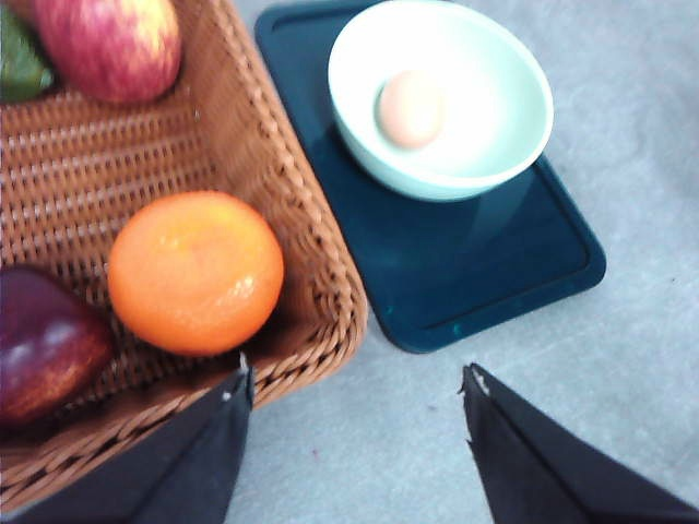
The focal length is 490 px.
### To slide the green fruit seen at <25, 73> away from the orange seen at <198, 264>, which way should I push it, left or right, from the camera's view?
left

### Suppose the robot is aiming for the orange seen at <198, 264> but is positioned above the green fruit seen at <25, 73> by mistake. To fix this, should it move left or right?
right

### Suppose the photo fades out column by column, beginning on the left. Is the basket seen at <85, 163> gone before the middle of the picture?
yes

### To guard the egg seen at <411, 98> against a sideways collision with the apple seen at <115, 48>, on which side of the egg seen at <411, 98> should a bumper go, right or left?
left

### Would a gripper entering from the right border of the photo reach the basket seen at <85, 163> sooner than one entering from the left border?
no

